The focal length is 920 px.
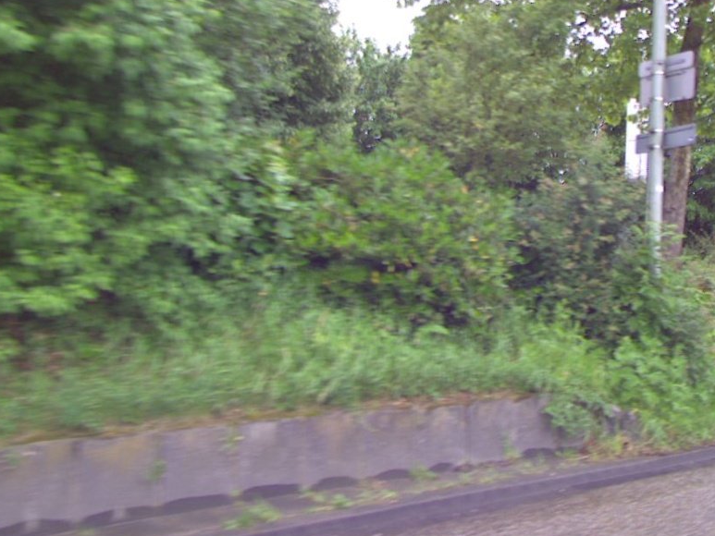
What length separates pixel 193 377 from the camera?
19.1ft

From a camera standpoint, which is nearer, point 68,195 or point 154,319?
point 68,195

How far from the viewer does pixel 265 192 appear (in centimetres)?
767

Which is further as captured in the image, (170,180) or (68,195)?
(170,180)

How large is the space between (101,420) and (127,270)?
139 cm

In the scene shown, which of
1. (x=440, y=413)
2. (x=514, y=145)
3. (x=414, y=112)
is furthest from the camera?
(x=414, y=112)

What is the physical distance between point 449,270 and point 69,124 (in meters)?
3.21

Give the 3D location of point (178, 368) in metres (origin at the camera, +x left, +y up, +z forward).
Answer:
(1.17, -0.64, 6.11)

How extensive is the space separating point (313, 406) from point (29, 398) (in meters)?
1.83

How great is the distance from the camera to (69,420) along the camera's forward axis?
17.0ft

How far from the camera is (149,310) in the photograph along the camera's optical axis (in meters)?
6.33

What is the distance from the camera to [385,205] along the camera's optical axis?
7.50 meters

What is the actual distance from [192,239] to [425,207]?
8.81ft

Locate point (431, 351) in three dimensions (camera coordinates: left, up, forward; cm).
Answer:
(-58, -63, 713)

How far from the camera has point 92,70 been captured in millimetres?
5097

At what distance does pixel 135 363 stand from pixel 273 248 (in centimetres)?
180

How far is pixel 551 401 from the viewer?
24.7 ft

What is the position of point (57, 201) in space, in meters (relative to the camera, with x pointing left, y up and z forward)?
(1.71, 0.37, 5.36)

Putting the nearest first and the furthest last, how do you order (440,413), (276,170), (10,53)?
(10,53)
(440,413)
(276,170)

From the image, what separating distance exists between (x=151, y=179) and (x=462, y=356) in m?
2.83

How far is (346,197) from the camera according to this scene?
8345 millimetres

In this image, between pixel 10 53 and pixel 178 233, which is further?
pixel 178 233

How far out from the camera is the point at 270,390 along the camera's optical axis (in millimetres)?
6073
